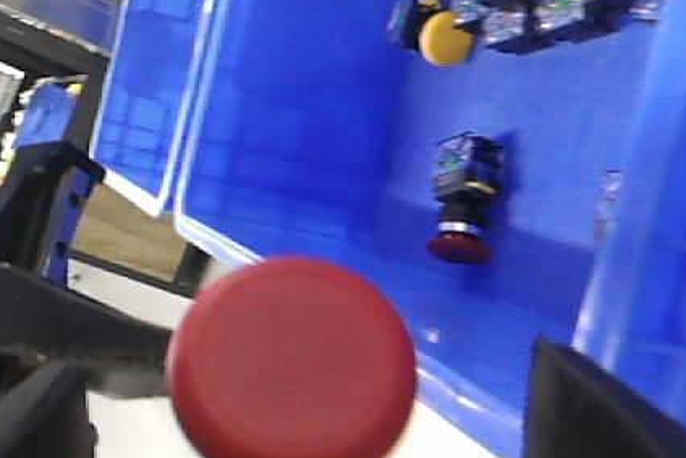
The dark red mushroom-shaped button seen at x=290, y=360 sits 0.8 centimeters from the gripper's fingertips.
